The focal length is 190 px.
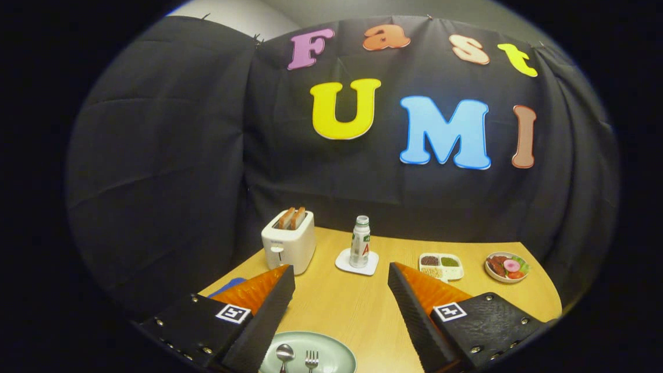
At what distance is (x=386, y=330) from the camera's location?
0.30 m

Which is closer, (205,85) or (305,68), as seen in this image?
(205,85)

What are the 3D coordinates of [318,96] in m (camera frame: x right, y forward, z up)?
(-0.062, 0.747, 0.448)

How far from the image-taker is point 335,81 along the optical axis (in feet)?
2.31

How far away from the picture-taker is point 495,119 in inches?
20.10

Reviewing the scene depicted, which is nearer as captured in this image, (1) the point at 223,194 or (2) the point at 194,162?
(2) the point at 194,162

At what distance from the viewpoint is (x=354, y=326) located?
325mm

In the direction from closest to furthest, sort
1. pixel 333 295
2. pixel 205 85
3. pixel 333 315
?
pixel 333 315 < pixel 333 295 < pixel 205 85

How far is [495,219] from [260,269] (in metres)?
0.98

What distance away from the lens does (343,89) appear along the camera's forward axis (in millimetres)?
706

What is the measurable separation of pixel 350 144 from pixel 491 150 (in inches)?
23.39

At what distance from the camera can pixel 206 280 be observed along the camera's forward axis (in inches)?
25.82

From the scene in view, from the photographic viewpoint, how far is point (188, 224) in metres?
0.62

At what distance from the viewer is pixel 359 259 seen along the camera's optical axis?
56.8 centimetres

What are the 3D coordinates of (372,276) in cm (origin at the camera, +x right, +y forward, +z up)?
(12.4, 52.9, -32.6)

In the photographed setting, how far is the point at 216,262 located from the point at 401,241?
2.902ft

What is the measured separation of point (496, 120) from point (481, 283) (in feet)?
2.35

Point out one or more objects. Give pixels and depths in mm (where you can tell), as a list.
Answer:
- silver metal spoon [284,356]
- light wooden table [345,313]: 376 mm
- silver metal fork [311,361]
- white square coaster [343,262]: 606 mm
- pale green round plate [333,365]
